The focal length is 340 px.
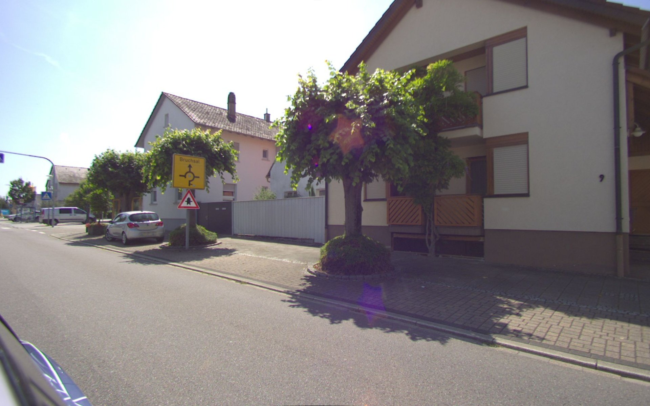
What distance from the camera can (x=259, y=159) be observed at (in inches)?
980

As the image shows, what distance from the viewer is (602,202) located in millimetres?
7772

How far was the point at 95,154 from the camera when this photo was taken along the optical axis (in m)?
19.5

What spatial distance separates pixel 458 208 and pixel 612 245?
3.40 meters

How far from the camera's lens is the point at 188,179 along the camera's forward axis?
1291 cm

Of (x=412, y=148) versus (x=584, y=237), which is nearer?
(x=412, y=148)

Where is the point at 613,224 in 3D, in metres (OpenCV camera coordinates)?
(6.63, 0.49, 7.64)

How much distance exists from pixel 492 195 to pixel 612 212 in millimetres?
2559

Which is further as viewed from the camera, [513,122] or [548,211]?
[513,122]

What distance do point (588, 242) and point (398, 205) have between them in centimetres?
487

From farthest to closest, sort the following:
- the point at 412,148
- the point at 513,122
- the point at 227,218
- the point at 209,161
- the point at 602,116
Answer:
the point at 227,218, the point at 209,161, the point at 513,122, the point at 602,116, the point at 412,148

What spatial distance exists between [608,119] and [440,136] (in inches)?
149

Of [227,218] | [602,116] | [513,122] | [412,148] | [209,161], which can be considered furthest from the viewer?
[227,218]

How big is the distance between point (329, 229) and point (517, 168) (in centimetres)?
677

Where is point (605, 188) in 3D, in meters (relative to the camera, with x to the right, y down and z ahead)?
(6.54, -0.30, 7.74)

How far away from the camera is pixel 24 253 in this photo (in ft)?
38.1

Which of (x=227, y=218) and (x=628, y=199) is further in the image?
(x=227, y=218)

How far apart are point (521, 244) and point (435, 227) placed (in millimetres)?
2306

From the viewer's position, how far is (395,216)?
36.1 feet

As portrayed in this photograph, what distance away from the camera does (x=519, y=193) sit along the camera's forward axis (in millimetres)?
8942

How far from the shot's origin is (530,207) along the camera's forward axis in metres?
8.70

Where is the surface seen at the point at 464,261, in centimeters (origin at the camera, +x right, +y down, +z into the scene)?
(396, 157, 921)

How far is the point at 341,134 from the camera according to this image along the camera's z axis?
308 inches
